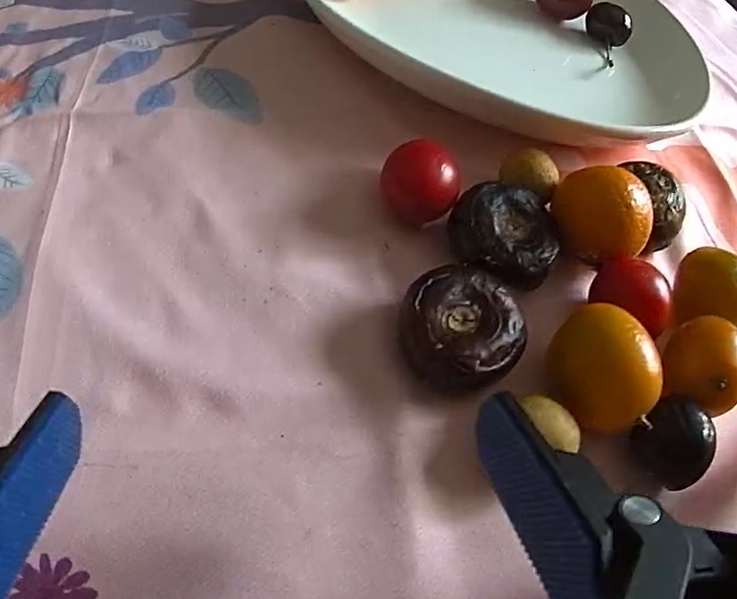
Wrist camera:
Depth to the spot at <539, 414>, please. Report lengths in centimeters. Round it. 15 cm
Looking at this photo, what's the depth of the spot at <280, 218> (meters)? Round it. 0.19 m
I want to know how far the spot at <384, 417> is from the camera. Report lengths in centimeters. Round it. 16 cm
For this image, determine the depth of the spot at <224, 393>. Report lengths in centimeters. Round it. 16 cm
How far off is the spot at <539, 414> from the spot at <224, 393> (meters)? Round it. 0.09 m
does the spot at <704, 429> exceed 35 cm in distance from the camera no
